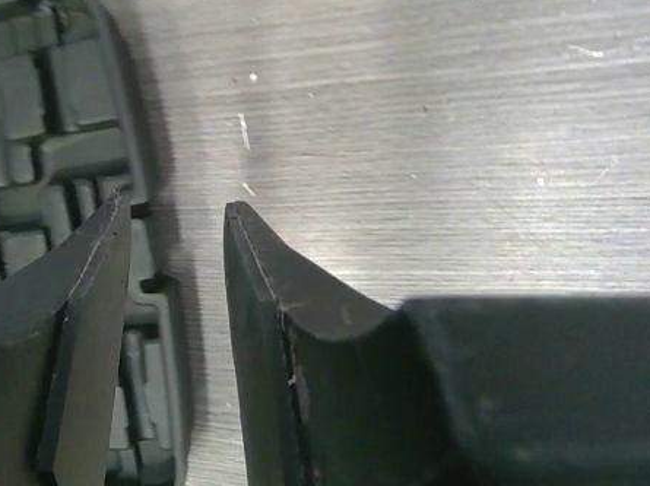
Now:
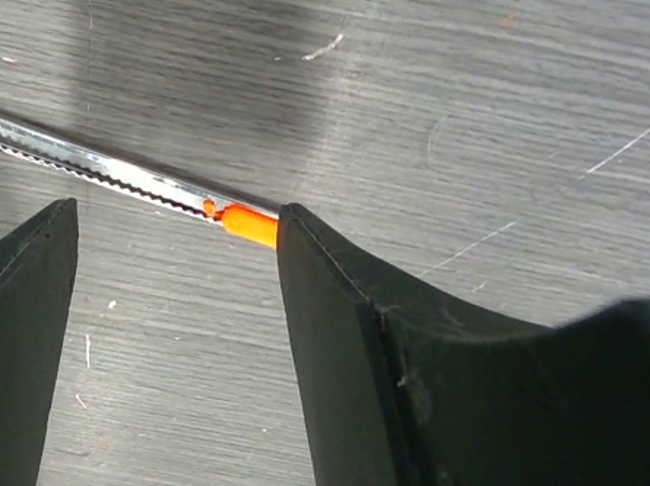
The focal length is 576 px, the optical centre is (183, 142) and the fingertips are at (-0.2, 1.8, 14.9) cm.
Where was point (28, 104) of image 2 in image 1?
out of view
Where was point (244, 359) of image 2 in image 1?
[370, 99]
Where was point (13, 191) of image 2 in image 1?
[170, 4]
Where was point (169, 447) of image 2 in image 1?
[336, 224]
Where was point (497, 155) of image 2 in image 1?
out of view
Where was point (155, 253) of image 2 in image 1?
[275, 19]
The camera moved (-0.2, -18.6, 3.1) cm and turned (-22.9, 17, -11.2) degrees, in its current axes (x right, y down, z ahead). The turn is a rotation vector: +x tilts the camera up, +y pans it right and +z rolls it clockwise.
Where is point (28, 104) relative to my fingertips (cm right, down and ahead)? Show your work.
In image 1: out of view, so can't triangulate
Depth ≈ 16.9 cm
Right of the camera = (x − centre x) × depth ÷ focal length = (28 − 183) × 16.9 ÷ 576 = -4.5 cm
Down from the camera = (y − centre y) × depth ÷ focal length = (104 − 142) × 16.9 ÷ 576 = -1.1 cm
From the fingertips = (right, down, depth) − fingertips = (-4.5, -1.1, 16.9) − (-0.2, 1.8, 14.9) = (-4.3, -2.9, 2.0) cm
Between the fingers? no
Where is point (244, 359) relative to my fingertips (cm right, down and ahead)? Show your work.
In image 1: (370, 99)
Lens distortion: small
Without the rotation = (370, 99) rotated by (22.9, -17, 11.2) degrees = (230, -120)
Shift in y = -120 − 359 = -479 px
Pixels from centre = -120 − 142 = -262 px
Depth = (focal length × move down − pixels from centre × move ahead) ÷ shift = (576 × (-18.6) − (-262) × 3.1) ÷ (-479) = (-10713.6 − (-812.2)) ÷ (-479) = -9901.4 ÷ (-479) = 20.7 cm
Right of the camera = (x − centre x) × depth ÷ focal length = (244 − 183) × 20.7 ÷ 576 = 2.2 cm
Down from the camera = (y − centre y) × depth ÷ focal length = (359 − 142) × 20.7 ÷ 576 = 7.8 cm
From the fingertips = (right, down, depth) − fingertips = (2.2, 7.8, 20.7) − (-0.2, 1.8, 14.9) = (2.4, 6.0, 5.8) cm
Between the fingers? no
